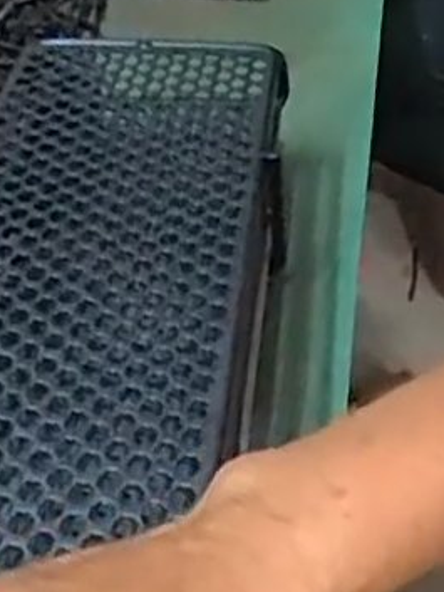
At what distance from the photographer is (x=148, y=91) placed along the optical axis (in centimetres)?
50.6

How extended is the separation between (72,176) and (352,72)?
0.861 feet

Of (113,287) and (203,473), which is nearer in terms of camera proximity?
(203,473)

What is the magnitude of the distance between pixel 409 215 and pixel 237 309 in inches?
44.35

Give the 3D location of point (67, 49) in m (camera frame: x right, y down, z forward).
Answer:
(-0.086, -0.136, 0.536)

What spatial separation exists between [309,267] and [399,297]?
2.666ft

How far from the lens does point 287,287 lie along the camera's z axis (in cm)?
52.7

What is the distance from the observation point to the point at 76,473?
354 mm

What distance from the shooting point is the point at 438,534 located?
0.257 metres

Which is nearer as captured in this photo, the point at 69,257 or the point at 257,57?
the point at 69,257

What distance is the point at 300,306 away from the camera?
20.39 inches

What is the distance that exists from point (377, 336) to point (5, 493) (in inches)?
38.89

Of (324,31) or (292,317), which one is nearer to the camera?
(292,317)

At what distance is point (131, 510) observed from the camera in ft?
1.122

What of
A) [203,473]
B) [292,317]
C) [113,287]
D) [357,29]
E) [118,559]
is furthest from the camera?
[357,29]

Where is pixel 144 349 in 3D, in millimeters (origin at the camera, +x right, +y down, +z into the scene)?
(-29, 20, 387)

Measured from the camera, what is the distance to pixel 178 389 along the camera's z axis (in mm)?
374

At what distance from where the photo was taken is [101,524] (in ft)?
1.117

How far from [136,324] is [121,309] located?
0.011 metres

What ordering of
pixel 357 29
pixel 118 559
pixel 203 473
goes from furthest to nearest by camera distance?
pixel 357 29, pixel 203 473, pixel 118 559

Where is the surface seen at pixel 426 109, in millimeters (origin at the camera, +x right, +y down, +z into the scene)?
(195, -176, 917)

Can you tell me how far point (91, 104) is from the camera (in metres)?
0.499

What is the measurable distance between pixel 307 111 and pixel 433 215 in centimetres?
88.7
